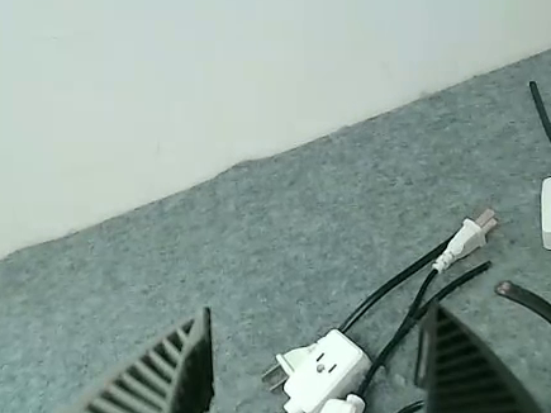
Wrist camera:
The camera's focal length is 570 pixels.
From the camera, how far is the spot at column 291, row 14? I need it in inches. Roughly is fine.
Around 19 in

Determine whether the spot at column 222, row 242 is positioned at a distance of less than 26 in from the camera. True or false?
True

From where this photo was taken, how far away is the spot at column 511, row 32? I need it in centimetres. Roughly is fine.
Around 50 cm

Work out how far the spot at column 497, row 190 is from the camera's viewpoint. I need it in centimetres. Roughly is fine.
Around 41 cm

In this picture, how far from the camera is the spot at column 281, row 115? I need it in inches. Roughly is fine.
Around 21 in

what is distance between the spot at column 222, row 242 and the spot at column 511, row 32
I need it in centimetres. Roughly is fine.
Around 31 cm

